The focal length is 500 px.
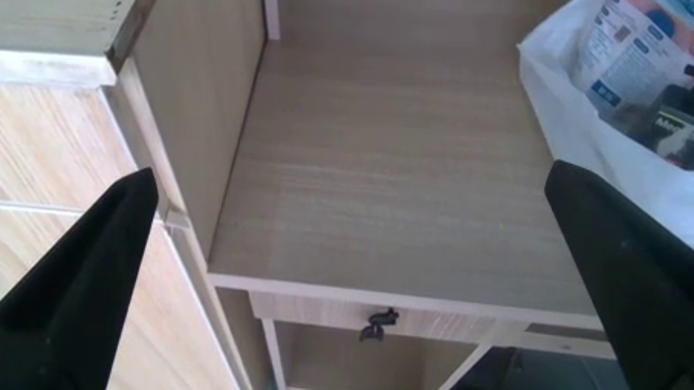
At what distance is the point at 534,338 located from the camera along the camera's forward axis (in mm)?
557

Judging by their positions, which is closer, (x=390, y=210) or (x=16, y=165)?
(x=16, y=165)

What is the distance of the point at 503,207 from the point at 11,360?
49.0 cm

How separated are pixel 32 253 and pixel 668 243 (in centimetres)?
45.8

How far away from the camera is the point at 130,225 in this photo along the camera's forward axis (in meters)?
0.109

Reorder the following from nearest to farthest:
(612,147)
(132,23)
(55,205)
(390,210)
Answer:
(132,23) < (55,205) < (612,147) < (390,210)

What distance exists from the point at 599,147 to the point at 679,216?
8.2cm

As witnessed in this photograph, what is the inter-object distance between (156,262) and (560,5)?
618mm

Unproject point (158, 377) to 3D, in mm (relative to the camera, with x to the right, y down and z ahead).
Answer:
(-286, 275, 741)

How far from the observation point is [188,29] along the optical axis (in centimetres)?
34.3

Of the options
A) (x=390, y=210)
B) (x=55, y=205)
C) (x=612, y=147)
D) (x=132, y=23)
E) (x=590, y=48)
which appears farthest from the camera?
(x=590, y=48)

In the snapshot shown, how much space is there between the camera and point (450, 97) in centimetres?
60.1

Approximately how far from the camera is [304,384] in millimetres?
960

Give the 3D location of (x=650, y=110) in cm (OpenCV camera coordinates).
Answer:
(27.8, -7.7, 49.6)

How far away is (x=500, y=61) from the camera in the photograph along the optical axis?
644mm

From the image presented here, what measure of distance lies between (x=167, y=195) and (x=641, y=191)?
1.219ft

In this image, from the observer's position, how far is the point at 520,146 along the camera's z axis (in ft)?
1.857

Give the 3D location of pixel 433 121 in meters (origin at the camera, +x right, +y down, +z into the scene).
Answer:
(0.093, -0.081, 0.576)

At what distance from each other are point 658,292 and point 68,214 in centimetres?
36.7

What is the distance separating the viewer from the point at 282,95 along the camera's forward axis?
1.910ft

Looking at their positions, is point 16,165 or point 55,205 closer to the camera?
point 16,165

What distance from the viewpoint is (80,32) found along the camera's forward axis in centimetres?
24.0

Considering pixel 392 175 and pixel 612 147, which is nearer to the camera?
pixel 612 147
